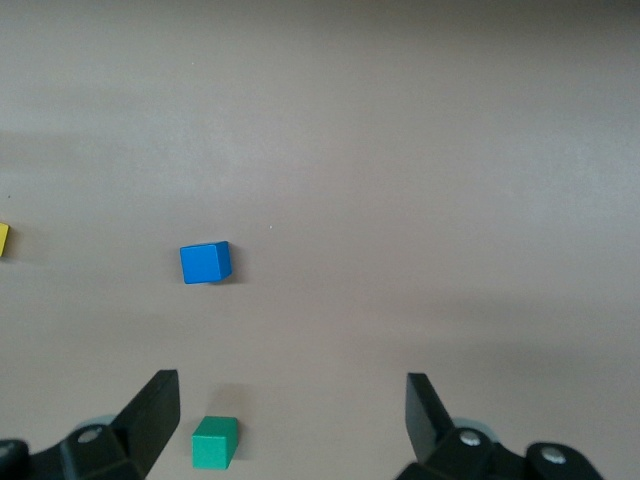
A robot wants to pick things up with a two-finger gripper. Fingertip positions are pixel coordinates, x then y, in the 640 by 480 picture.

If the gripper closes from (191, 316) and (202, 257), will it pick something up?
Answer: No

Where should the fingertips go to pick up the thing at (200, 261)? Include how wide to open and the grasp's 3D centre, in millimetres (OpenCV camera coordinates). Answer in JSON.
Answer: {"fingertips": [[204, 291], [210, 230]], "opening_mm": 86, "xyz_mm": [-158, 27, 530]}

